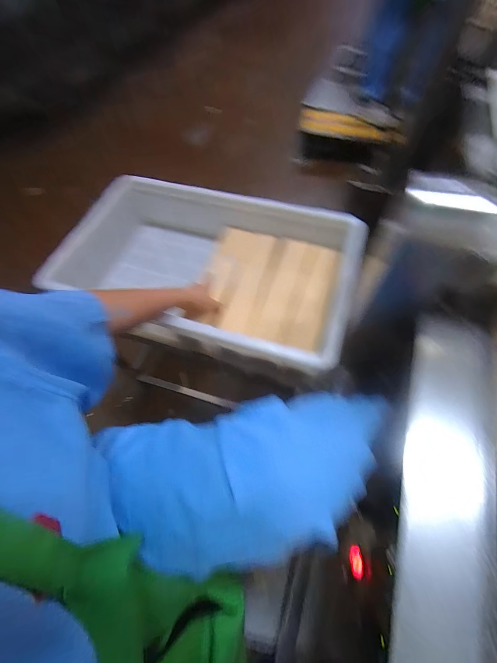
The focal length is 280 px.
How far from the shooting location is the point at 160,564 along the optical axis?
29.6 centimetres

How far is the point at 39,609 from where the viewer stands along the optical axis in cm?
16.9

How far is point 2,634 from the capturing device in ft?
0.504

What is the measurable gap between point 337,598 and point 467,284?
976 millimetres

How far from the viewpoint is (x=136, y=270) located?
2.677 ft

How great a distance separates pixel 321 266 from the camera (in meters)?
0.706

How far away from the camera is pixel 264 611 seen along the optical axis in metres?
0.856

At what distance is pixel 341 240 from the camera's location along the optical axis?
28.14 inches

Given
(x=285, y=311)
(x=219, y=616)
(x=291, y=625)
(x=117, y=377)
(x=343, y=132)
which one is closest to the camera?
(x=219, y=616)

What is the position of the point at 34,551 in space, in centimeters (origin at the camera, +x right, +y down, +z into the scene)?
(-13.9, 14.3, 18.4)

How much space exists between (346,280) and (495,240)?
320 mm

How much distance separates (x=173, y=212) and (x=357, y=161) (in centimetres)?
183.0

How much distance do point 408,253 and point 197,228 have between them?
25.05 inches

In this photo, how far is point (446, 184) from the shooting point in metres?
0.317

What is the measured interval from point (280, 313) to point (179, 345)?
246mm

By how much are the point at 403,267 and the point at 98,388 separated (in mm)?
447

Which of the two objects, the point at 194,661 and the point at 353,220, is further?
the point at 353,220

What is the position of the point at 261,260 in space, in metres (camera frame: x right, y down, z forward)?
(0.035, -0.192, 0.770)

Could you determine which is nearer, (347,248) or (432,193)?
(432,193)

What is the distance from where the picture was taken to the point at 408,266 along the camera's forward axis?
0.383 meters

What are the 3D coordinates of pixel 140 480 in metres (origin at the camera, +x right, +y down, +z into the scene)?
(-0.123, 0.170, 0.324)

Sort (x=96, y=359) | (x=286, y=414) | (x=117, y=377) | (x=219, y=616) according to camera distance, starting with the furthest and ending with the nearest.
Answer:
(x=117, y=377)
(x=219, y=616)
(x=96, y=359)
(x=286, y=414)

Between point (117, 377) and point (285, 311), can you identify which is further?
point (117, 377)
